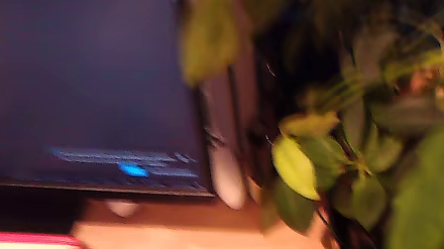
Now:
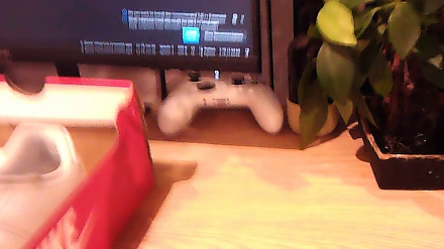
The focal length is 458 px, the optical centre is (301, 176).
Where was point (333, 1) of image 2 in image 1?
[292, 142]
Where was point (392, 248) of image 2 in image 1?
out of view
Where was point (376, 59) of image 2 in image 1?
[340, 192]
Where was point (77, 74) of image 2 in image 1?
[9, 191]
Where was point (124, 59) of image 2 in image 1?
[61, 189]
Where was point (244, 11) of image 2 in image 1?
[192, 153]
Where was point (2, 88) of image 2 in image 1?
out of view
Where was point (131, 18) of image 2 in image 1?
[62, 155]
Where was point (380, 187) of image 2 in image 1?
out of view
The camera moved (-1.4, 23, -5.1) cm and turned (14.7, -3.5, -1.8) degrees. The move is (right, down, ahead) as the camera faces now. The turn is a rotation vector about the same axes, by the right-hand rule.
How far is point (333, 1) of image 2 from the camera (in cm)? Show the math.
In image 1: (292, 142)
Lens distortion: small
Corrected for the turn = (292, 142) rotated by (-14.7, 3.5, 1.8) degrees = (319, 261)
Shift in y = 261 - 1 = 260 px
Pixels from centre = 261 - 176 = 85 px
Depth = (focal length * move down - pixels from centre * move ahead) / shift = (458 * 23 - 85 * (-5.1)) / 260 = (10534 - (-433.5)) / 260 = 10967.5 / 260 = 42.2 cm
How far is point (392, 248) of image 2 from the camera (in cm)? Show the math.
In image 1: out of view, so can't triangulate
Depth by eye: about 39.4 cm
